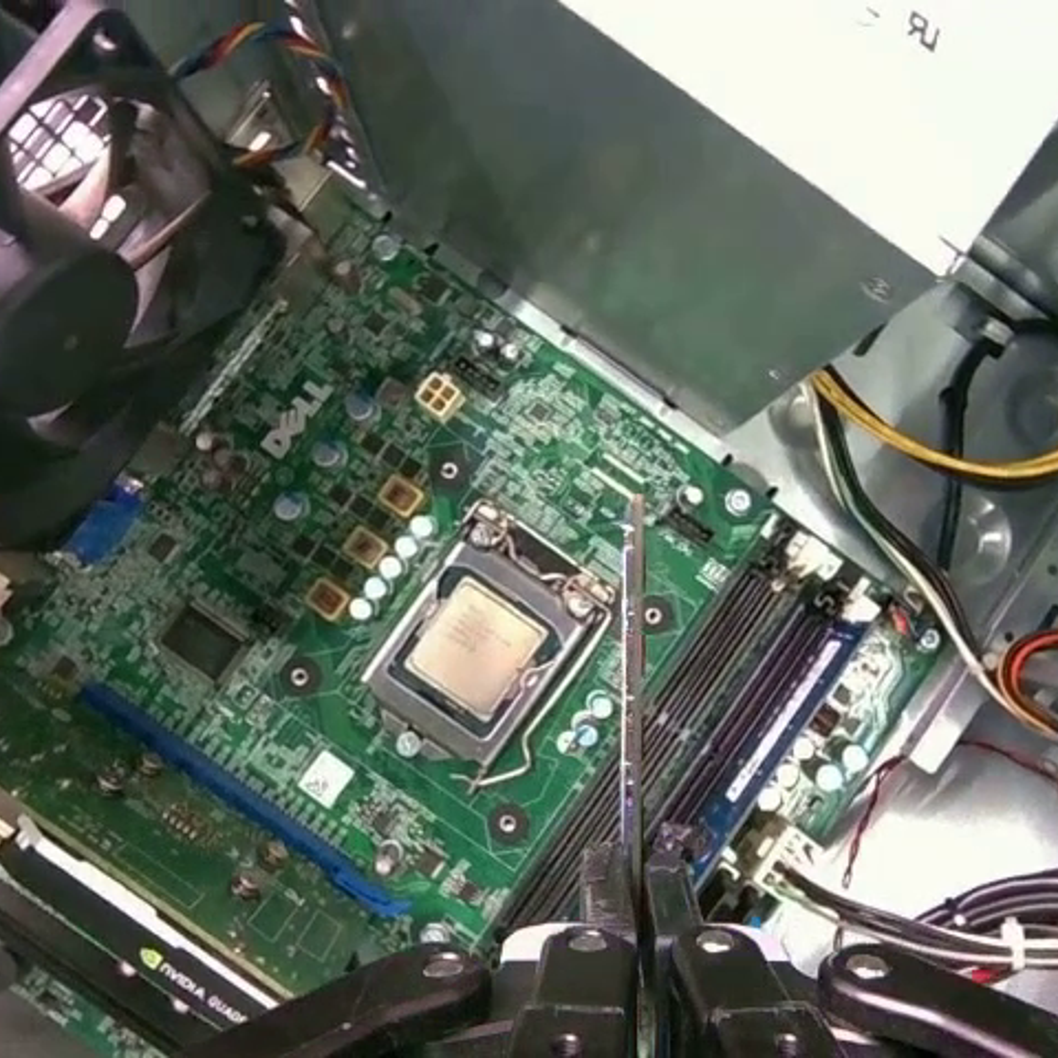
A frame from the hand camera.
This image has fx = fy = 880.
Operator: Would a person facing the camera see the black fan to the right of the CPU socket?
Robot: Yes
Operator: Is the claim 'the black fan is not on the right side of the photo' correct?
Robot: Yes
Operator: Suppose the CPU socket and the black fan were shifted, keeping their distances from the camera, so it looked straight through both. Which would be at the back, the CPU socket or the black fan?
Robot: The CPU socket
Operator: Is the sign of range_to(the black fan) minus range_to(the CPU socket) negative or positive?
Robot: Negative
